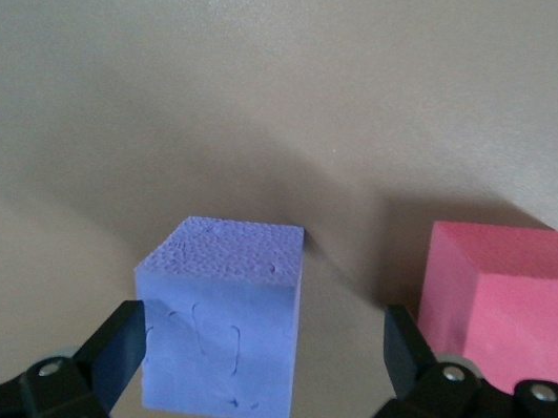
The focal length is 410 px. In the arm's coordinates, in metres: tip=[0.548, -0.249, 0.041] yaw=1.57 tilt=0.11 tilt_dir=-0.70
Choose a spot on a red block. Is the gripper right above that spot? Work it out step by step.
Red block: pixel (517, 299)
Going straight down, the gripper lands at: (265, 324)
Error right in the image ≈ 0.091 m
Error up in the image ≈ 0.019 m
Image right, in the arm's axes = (cos(yaw), sin(yaw)) = (cos(1.57), sin(1.57)) = (0.001, 1.000)
Image up, in the arm's axes = (-sin(yaw), cos(yaw)) = (-1.000, 0.001)
Move = error right · image right + error up · image up = 0.091 · (0.001, 1.000) + 0.019 · (-1.000, 0.001) = (-0.019, 0.091) m
New position = tip + move = (0.548, -0.249) + (-0.019, 0.091) = (0.529, -0.158) m
Distance to move = √((-0.019)² + 0.091²) = 0.093 m
Lined up (within 0.02 m)? 0.093 ≥ 0.02, so no
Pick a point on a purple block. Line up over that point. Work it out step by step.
Purple block: pixel (219, 286)
Going straight down, the gripper lands at: (265, 324)
Error right in the image ≈ -0.015 m
Error up in the image ≈ 0.023 m
Image right, in the arm's axes = (cos(yaw), sin(yaw)) = (cos(1.57), sin(1.57)) = (0.001, 1.000)
Image up, in the arm's axes = (-sin(yaw), cos(yaw)) = (-1.000, 0.001)
Move = error right · image right + error up · image up = -0.015 · (0.001, 1.000) + 0.023 · (-1.000, 0.001) = (-0.023, -0.015) m
New position = tip + move = (0.548, -0.249) + (-0.023, -0.015) = (0.525, -0.264) m
Distance to move = √((-0.023)² + (-0.015)²) = 0.027 m
Lined up before moving (within 0.02 m)? 0.027 ≥ 0.02, so no
